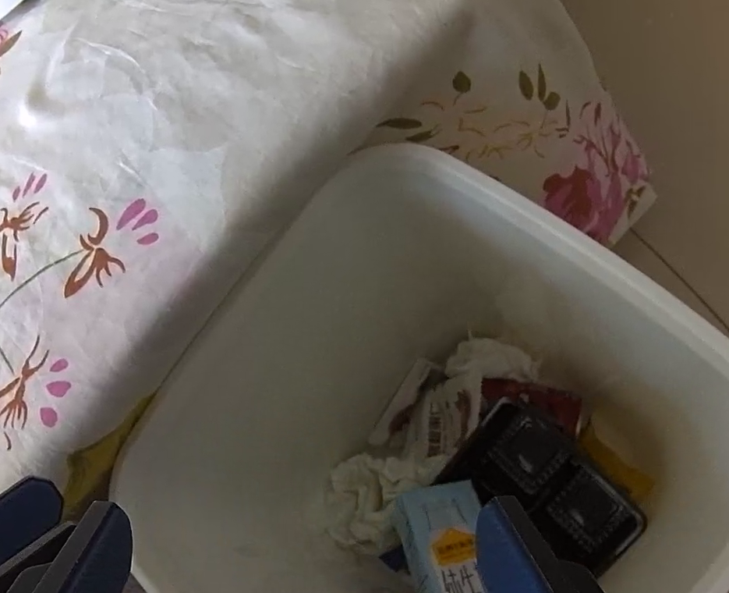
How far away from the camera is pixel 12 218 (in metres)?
0.229

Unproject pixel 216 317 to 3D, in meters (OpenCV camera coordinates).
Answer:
(-0.055, 0.008, 0.210)

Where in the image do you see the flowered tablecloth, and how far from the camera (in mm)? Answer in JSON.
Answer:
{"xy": [226, 79], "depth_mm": 204}

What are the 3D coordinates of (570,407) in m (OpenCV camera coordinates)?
(0.137, 0.071, 0.364)

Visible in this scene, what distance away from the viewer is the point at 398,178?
0.758 ft

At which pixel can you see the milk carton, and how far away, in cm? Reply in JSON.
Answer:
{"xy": [449, 570], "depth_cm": 28.0}

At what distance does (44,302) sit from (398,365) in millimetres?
226

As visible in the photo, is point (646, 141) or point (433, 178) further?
point (646, 141)

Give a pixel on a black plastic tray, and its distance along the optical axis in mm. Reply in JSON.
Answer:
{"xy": [545, 477], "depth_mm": 323}

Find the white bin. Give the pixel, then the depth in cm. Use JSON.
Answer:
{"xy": [716, 352], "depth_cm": 17.0}

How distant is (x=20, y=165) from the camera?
0.789 ft

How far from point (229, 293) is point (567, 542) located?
24.6 centimetres

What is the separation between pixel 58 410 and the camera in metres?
0.182

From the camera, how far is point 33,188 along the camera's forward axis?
0.755 feet

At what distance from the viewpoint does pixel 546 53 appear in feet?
0.754

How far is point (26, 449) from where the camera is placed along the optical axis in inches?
7.16

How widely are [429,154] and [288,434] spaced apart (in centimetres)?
16.7

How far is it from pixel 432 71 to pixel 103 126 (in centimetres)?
13.8

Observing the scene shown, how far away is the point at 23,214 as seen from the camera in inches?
8.88

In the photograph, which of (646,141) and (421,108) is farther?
(646,141)

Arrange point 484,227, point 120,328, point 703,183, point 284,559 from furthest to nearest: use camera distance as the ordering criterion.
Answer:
point 703,183, point 284,559, point 484,227, point 120,328
